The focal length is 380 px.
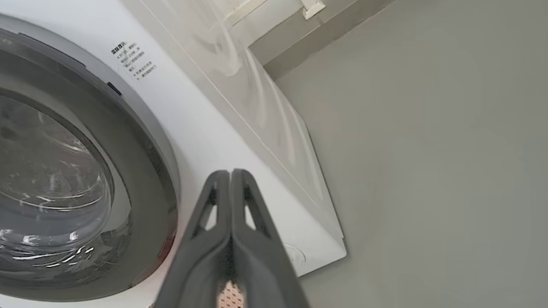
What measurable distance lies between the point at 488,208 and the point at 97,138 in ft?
1.907

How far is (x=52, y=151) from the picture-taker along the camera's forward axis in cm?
47.4

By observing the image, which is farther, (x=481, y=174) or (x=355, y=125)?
(x=355, y=125)

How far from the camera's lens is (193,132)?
468 mm

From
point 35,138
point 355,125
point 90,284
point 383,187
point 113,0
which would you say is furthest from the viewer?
point 355,125

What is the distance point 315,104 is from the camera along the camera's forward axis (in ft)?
3.801

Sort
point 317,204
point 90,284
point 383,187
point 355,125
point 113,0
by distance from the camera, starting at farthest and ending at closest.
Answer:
point 355,125 > point 383,187 > point 317,204 > point 90,284 > point 113,0

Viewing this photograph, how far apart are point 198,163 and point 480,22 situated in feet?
2.713

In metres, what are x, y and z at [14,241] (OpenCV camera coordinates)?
(-0.416, 0.142, 0.547)

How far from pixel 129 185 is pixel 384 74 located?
0.805 meters

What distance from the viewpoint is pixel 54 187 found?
0.514 metres

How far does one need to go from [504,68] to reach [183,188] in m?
0.697

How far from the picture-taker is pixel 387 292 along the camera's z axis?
0.625m

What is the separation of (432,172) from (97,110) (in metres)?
0.602

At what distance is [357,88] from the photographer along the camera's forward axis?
1.082 meters

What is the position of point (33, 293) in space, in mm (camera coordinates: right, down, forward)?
(-391, 228, 557)

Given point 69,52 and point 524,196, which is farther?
point 524,196

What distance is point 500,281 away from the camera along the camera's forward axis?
0.542 m

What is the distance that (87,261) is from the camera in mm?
538

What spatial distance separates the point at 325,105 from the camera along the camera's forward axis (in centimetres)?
112.2

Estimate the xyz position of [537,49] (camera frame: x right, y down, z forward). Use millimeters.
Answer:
(508, -205, 792)

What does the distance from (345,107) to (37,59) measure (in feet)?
2.704
